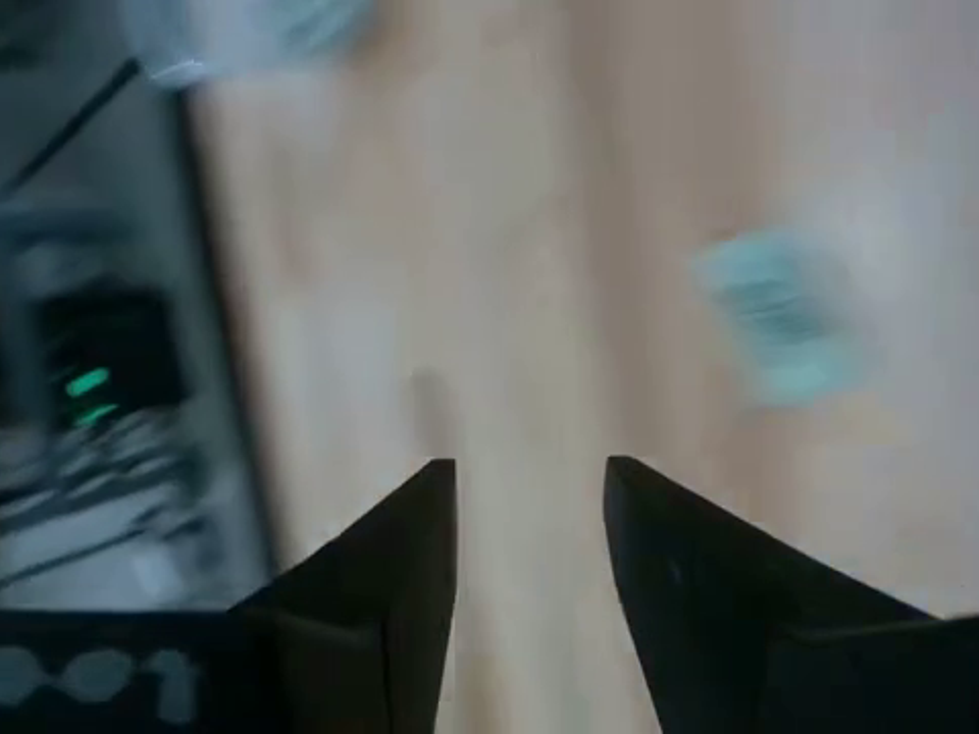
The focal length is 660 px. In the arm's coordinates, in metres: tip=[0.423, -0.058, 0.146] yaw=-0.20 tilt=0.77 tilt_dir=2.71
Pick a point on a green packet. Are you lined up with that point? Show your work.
Green packet: at (794, 345)
Where the gripper would land, going straight down: (822, 367)
Error right in the image: about -0.009 m
Error up in the image: about 0.006 m
Image right, in the arm's axes = (cos(yaw), sin(yaw)) = (cos(-0.20), sin(-0.20)) = (0.980, -0.199)
Image up, in the arm's axes = (-sin(yaw), cos(yaw)) = (0.199, 0.980)
Move = error right * image right + error up * image up = -0.009 * (0.980, -0.199) + 0.006 * (0.199, 0.980) = (-0.008, 0.008) m
New position = tip + move = (0.423, -0.058) + (-0.008, 0.008) = (0.415, -0.050) m
Distance to move = sqrt((-0.008)^2 + 0.008^2) = 0.011 m
Lined up (within 0.02 m)? 0.011 < 0.02, so yes
